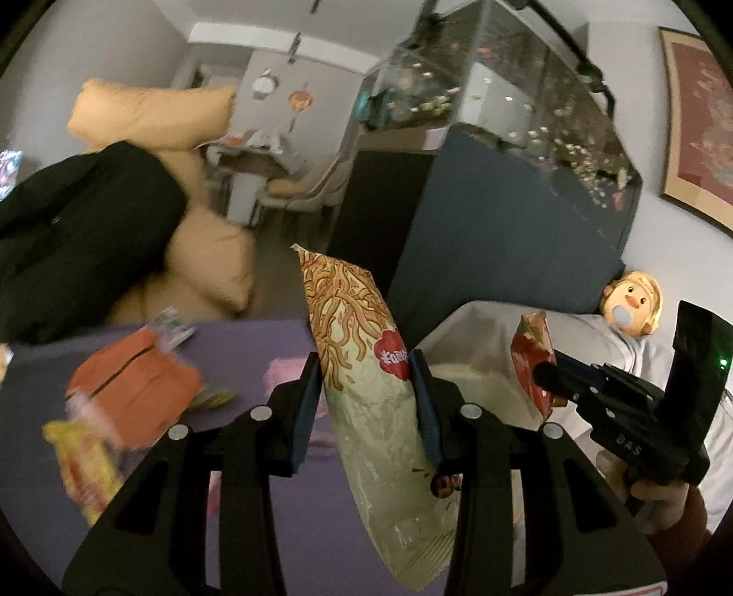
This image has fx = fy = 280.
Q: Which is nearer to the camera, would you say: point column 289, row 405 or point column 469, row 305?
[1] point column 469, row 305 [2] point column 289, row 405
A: 2
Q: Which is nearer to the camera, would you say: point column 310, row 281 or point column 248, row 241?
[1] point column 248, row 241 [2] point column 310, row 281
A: 2
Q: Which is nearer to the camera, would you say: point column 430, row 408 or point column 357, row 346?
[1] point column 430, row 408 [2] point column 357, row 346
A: 1
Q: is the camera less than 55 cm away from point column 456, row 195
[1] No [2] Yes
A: 2
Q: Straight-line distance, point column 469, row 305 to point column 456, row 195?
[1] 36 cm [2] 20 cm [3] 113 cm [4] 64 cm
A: 2
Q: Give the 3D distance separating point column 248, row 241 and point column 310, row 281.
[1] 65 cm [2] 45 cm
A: 2
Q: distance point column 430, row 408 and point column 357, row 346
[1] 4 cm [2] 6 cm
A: 1
